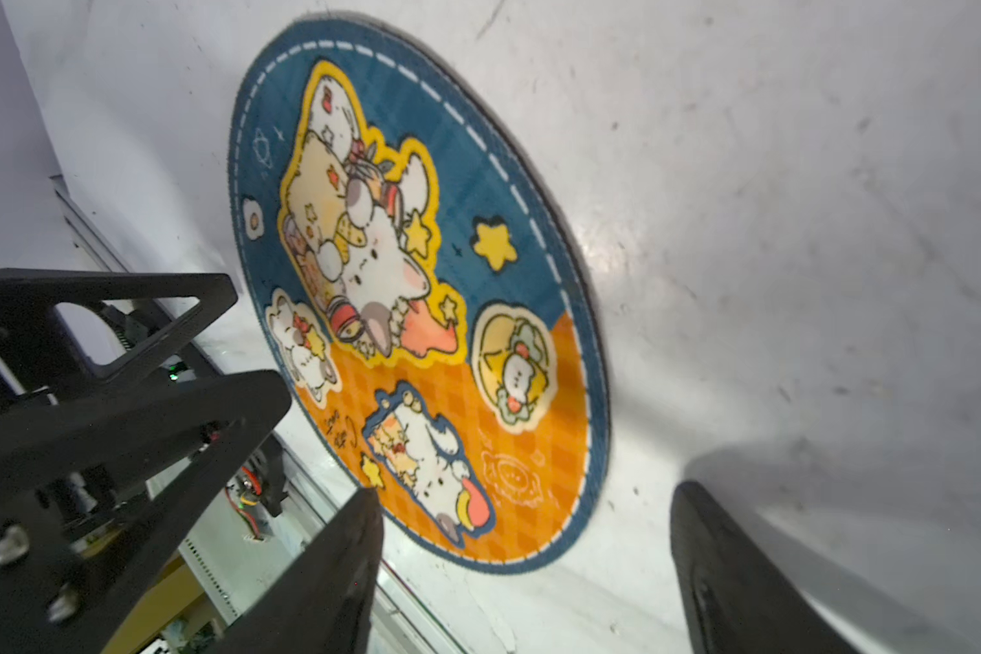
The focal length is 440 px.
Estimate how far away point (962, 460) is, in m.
0.065
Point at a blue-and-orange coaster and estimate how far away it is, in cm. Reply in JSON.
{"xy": [416, 281], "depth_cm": 12.4}
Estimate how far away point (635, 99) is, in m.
0.076
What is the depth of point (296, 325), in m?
0.180
